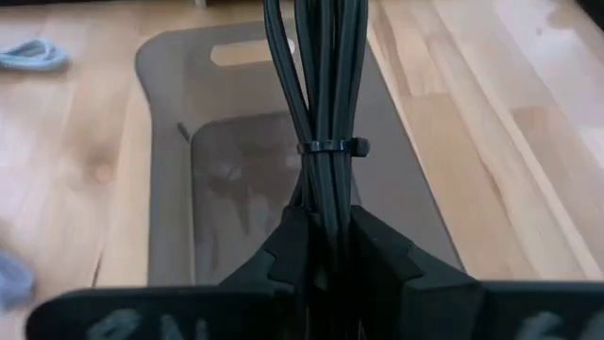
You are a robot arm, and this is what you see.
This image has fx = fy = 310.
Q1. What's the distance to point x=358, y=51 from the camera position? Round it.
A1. The depth is 0.10 metres.

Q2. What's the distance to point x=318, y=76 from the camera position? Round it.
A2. The depth is 0.10 metres.

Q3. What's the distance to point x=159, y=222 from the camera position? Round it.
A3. The depth is 0.21 metres.

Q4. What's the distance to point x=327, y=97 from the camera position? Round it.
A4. The depth is 0.10 metres.

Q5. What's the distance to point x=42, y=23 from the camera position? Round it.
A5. The depth is 0.31 metres.

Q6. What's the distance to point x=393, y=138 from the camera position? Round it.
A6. The depth is 0.25 metres.

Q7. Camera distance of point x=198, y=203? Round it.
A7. I'd estimate 0.22 metres.

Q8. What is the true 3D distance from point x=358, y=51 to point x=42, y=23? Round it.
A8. Straight line: 0.37 metres.

